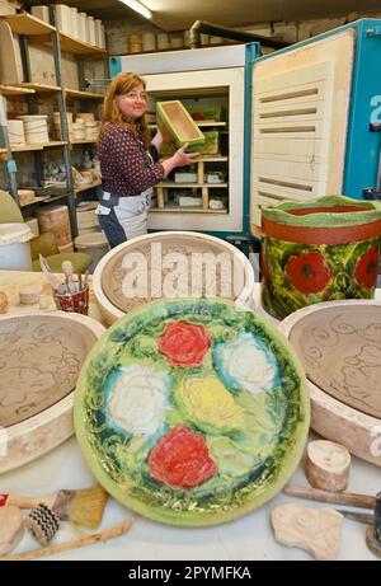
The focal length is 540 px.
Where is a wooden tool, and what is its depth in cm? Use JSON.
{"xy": [330, 496], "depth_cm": 91.3}
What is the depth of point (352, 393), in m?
1.00
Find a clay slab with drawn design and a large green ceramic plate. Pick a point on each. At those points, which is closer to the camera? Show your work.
Clay slab with drawn design: pixel (163, 266), depth ≈ 146.2 cm
Large green ceramic plate: pixel (191, 411), depth ≈ 97.9 cm
Depths: 97.9 < 146.2
Answer: large green ceramic plate
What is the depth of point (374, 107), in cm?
187.8
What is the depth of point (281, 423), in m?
0.96
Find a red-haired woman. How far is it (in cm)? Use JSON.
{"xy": [130, 160], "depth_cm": 255.7}
